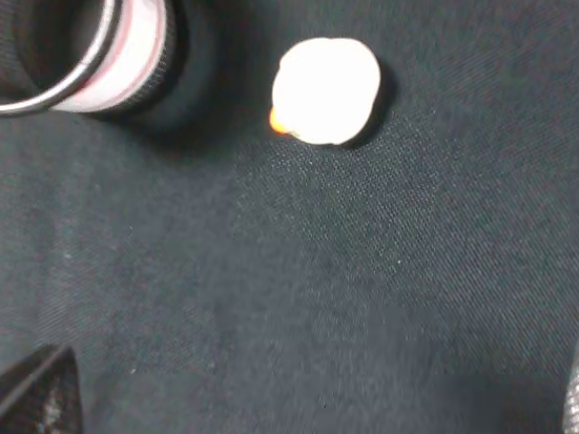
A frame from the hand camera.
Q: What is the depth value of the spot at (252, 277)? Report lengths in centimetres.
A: 32.3
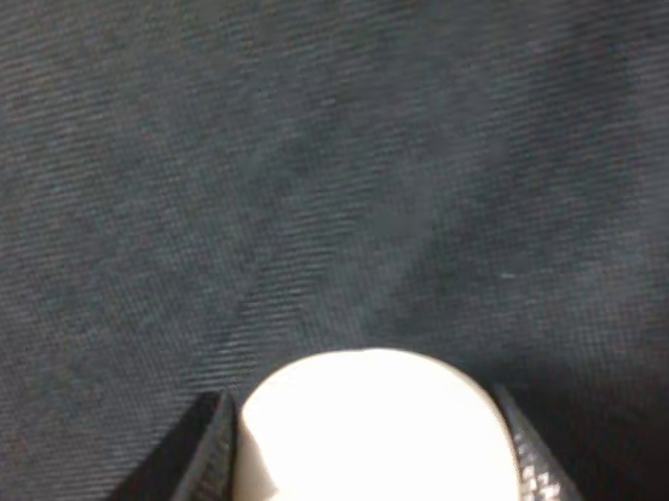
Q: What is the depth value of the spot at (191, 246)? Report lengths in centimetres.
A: 18.9
